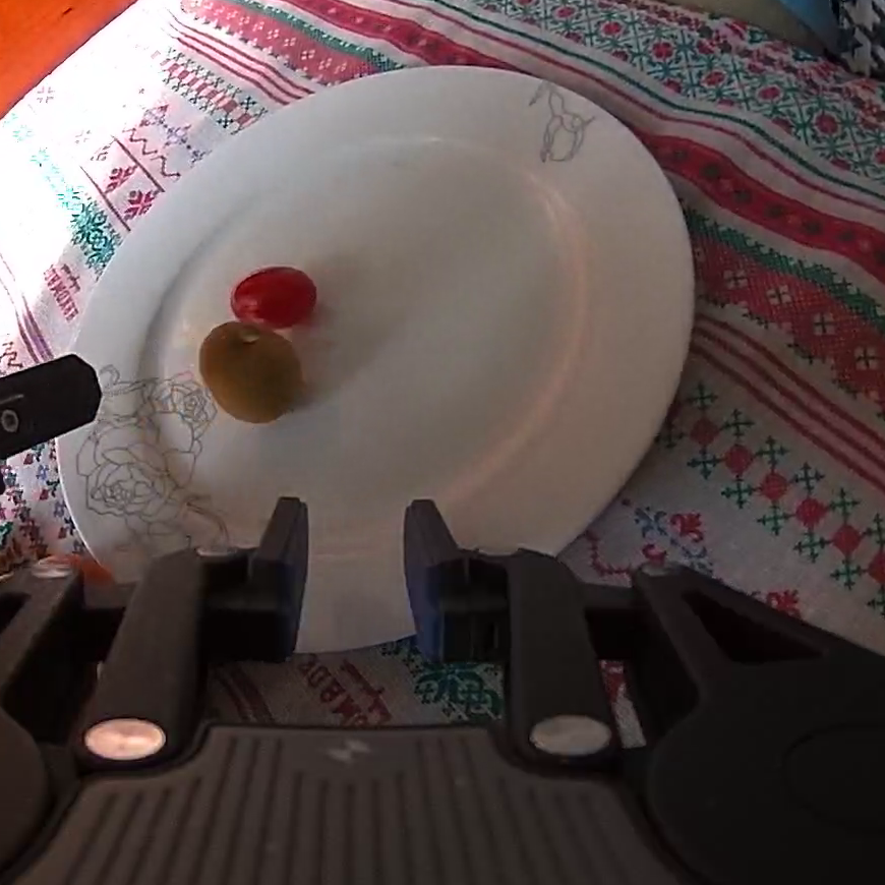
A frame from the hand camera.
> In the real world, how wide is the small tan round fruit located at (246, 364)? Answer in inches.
About 1.2 in across.
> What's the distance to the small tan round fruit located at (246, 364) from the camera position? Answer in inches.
It's roughly 8.1 in from the lens.
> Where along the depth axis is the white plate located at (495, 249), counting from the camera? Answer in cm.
It's about 21.8 cm away.
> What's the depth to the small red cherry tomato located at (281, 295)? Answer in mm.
The small red cherry tomato located at (281, 295) sits about 225 mm away.
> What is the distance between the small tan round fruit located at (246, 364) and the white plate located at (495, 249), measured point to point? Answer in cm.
About 7.9 cm, straight-line.
